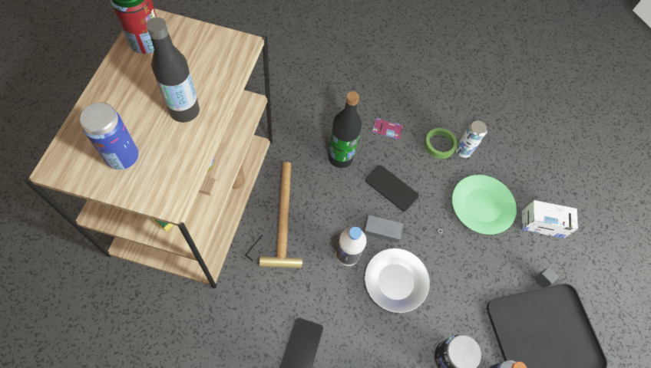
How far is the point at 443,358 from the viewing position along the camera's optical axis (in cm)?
113.6

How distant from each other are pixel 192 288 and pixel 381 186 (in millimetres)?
592

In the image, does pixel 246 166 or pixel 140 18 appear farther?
pixel 246 166

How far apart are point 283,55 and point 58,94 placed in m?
0.702

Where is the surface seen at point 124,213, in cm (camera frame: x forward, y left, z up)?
(107.8, 44.9, -6.6)

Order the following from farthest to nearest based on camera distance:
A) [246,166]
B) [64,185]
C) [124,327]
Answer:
[246,166] > [124,327] > [64,185]

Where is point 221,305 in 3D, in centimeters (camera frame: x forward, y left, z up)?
(122.6, 26.5, -30.9)

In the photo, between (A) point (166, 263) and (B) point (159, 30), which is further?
(A) point (166, 263)

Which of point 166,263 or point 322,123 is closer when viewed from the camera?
point 166,263

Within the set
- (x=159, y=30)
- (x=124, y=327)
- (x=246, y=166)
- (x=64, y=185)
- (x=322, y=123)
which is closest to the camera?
(x=159, y=30)

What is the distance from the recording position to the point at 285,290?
1.254 m

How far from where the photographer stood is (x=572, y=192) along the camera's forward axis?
144.6cm

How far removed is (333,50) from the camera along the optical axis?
1.620 metres

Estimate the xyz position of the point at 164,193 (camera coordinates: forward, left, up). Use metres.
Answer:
(0.876, 0.292, -0.017)

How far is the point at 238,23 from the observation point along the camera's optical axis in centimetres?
164.3

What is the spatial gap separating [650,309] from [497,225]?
455mm

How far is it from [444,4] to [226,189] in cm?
113.5

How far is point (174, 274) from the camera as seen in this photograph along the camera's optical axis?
124.7cm

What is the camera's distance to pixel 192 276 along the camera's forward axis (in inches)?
48.83

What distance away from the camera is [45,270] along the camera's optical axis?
1.233m

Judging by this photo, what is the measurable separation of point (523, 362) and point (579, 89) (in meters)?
0.940

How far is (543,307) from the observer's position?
4.204ft

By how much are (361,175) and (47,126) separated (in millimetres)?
933
